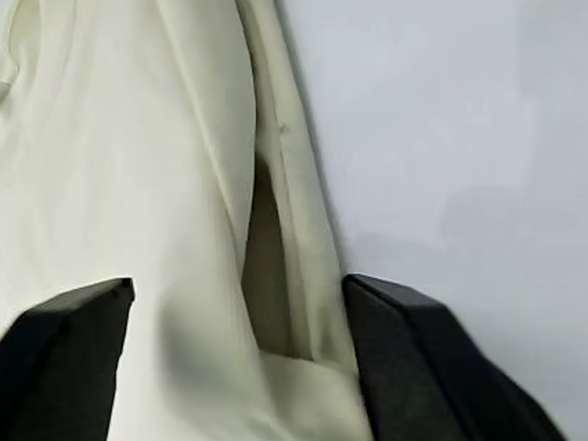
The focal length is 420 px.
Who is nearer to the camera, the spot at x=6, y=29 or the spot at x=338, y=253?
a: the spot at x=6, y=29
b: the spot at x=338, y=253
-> b
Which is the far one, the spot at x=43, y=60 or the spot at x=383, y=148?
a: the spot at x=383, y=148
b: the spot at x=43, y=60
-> b
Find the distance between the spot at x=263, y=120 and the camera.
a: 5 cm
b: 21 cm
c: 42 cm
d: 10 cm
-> d
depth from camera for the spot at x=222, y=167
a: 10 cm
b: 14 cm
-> a
